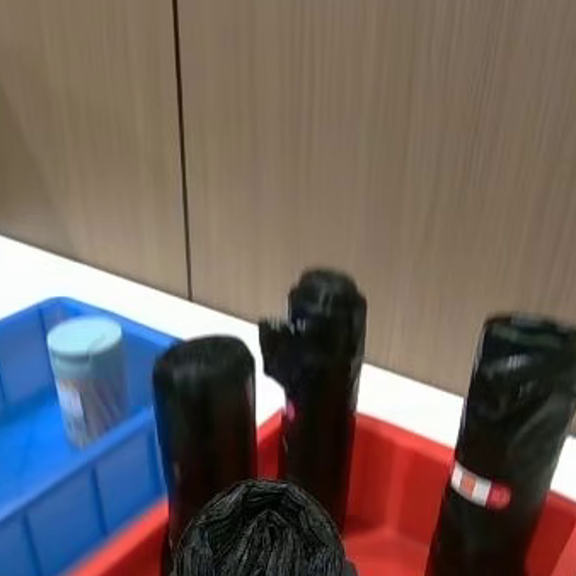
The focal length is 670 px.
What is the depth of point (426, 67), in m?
0.438
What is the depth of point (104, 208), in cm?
69.0
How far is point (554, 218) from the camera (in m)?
0.433
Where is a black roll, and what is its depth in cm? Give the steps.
Position in the image: (529, 377)
Edges: (452, 473), (545, 496)
Apparent size = √((545 − 452)² + (496 − 473)²) = 96 px
Real size ≈ 4.2 cm
Distance from the camera = focal length × real size / apparent size = 670 × 4.2 / 96 = 29.3 cm
